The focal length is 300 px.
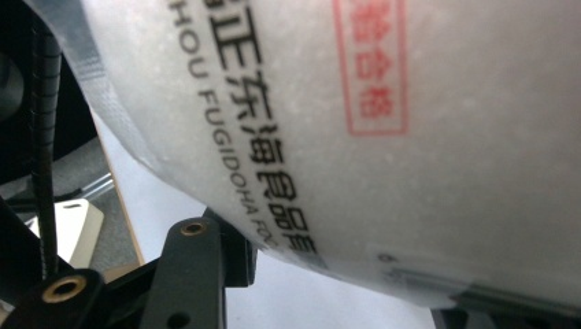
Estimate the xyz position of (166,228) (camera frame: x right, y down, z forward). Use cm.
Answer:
(-8.6, 4.5, 20.7)

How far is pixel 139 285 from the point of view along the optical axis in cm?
7.5

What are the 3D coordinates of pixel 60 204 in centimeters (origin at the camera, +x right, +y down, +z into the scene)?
(-84.0, 15.0, 108.3)

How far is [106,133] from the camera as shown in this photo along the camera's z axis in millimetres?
281

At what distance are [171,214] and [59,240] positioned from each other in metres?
1.048

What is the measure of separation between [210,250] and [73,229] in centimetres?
118.0

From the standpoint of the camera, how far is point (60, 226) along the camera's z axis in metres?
1.016

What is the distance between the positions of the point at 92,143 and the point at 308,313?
4.902 ft

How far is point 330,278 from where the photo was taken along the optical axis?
0.537 feet

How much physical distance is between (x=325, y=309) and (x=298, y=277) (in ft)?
0.073

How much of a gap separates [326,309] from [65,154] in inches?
56.61

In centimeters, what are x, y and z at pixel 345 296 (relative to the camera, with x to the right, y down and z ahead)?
(3.0, 7.0, 15.7)

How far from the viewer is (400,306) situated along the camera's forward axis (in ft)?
0.489

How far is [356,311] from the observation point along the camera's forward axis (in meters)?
0.152

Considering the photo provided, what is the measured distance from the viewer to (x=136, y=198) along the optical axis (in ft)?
0.752

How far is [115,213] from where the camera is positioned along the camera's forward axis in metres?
1.124

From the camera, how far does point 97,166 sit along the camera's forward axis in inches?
49.00
